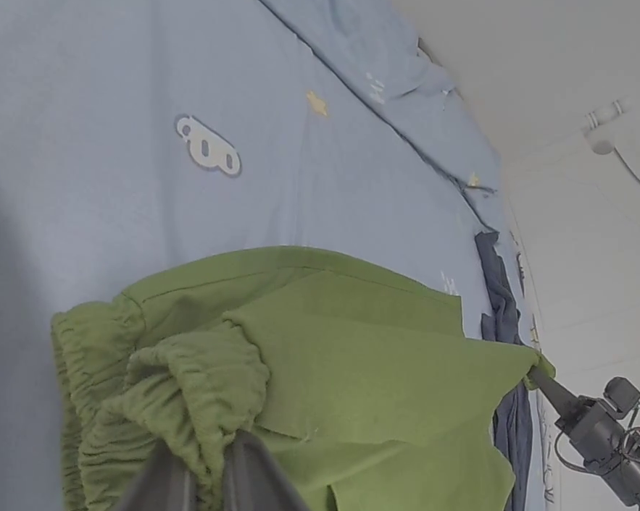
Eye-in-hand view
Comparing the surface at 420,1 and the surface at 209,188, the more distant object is the surface at 420,1.
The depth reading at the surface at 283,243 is 25.4 cm.
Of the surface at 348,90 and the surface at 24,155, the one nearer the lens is the surface at 24,155.
